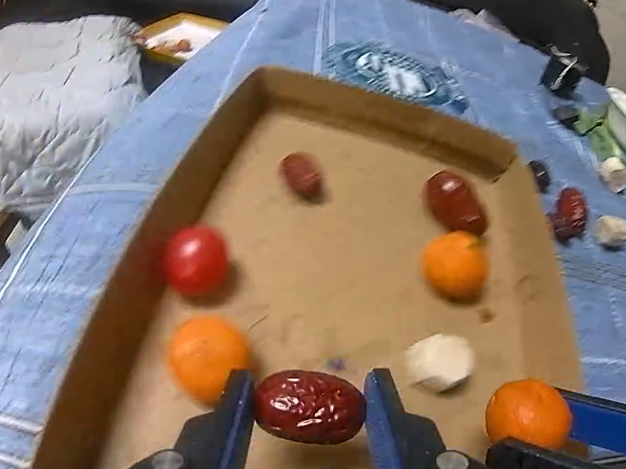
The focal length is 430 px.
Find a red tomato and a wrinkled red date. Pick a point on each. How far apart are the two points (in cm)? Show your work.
Red tomato: at (197, 260), depth ≈ 17.4 cm
Wrinkled red date: at (309, 408), depth ≈ 10.6 cm
Offset across the image ≈ 6.1 cm
Depth offset = 17.4 - 10.6 = 6.8 cm
Total distance = √(offset across the image² + depth offset²) = √(6.1² + 6.8²) = 9.1 cm
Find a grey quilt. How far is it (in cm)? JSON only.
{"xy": [32, 107], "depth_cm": 51.4}
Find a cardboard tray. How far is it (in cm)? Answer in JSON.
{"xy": [387, 118], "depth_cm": 28.6}
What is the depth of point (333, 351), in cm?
18.6
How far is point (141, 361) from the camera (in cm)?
16.5
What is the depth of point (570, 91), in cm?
49.0
